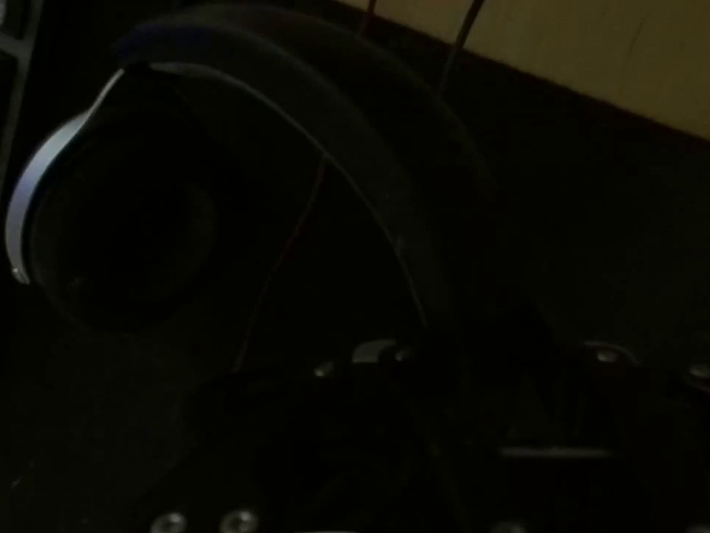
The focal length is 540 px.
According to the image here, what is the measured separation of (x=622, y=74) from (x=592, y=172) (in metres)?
0.051

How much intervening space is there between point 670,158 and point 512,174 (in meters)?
0.083

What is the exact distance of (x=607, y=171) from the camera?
0.285m

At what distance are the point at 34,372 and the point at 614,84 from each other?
14.69 inches

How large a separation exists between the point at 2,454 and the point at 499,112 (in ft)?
1.234

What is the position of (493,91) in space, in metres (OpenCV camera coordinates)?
(0.072, -0.090, 0.277)

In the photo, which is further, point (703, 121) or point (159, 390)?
point (159, 390)

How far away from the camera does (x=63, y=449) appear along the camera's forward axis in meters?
0.361

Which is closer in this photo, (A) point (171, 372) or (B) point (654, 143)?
(B) point (654, 143)

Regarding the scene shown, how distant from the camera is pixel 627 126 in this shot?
278 millimetres

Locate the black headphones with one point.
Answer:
(347, 104)

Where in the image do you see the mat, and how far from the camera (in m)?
[643,223], 0.292 m

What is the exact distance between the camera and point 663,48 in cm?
26.7

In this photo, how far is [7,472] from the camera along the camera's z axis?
0.369 m

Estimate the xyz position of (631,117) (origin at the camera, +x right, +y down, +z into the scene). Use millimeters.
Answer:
(144, -77, 276)

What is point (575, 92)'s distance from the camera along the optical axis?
27.5cm

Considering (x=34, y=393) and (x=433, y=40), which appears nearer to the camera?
(x=433, y=40)

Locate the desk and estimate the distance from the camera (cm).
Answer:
(606, 59), 27.0 cm

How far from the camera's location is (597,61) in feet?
0.886

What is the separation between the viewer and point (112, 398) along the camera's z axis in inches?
13.64
